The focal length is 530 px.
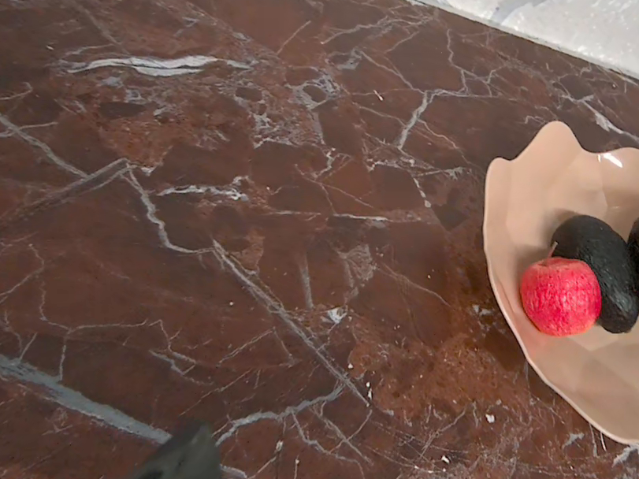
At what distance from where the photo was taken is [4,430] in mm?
320

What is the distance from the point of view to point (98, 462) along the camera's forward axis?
1.046 feet

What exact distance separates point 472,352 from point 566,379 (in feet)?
0.223

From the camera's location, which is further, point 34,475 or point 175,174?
point 175,174

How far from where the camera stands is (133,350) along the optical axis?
1.134ft

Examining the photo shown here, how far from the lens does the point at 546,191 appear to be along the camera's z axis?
1.435 ft

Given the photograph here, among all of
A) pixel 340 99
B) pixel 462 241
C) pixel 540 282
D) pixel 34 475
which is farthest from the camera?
pixel 340 99

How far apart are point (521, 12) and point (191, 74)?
407 mm

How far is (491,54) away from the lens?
1.812 ft

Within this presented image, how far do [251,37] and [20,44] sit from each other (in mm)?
159

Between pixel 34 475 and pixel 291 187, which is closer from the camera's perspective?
pixel 34 475

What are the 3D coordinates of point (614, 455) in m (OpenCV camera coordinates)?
(0.213, 0.148, 0.371)

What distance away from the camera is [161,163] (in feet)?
1.318

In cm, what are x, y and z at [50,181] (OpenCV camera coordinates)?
(-15.9, -3.8, 38.1)

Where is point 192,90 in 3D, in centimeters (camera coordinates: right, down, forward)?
(-9.4, -11.0, 43.7)

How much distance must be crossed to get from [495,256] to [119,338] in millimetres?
234

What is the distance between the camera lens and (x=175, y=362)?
347 millimetres

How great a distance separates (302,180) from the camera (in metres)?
0.420

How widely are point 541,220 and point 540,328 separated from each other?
0.108 m

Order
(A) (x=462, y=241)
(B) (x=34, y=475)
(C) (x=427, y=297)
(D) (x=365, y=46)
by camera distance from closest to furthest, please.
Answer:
(B) (x=34, y=475), (C) (x=427, y=297), (A) (x=462, y=241), (D) (x=365, y=46)

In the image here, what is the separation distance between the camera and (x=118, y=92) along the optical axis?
0.421m

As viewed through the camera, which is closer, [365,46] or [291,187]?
[291,187]

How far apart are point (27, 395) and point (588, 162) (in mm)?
419
